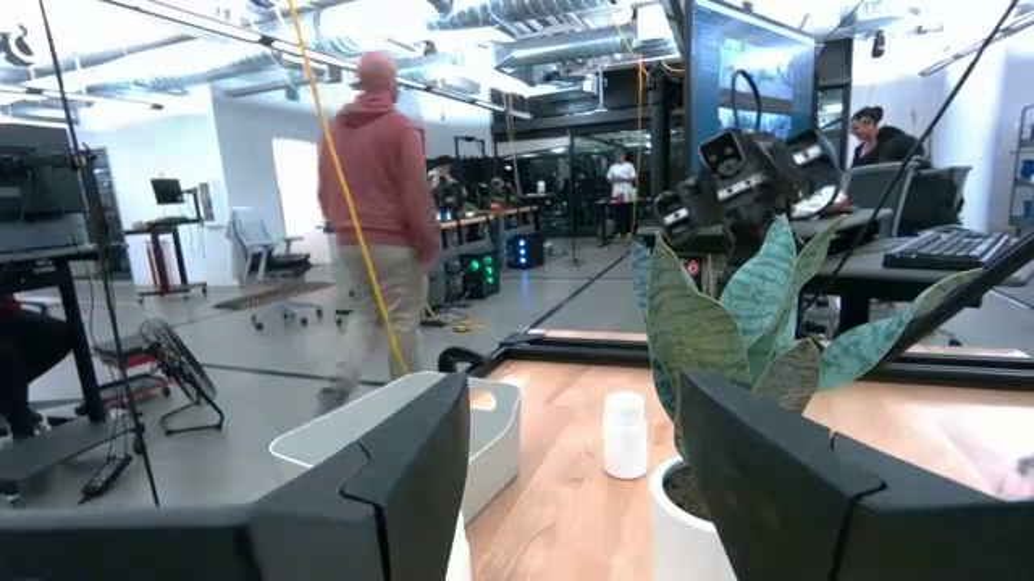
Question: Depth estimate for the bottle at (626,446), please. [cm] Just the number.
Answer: 48

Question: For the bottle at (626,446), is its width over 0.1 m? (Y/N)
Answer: N

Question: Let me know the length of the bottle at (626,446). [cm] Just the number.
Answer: 8

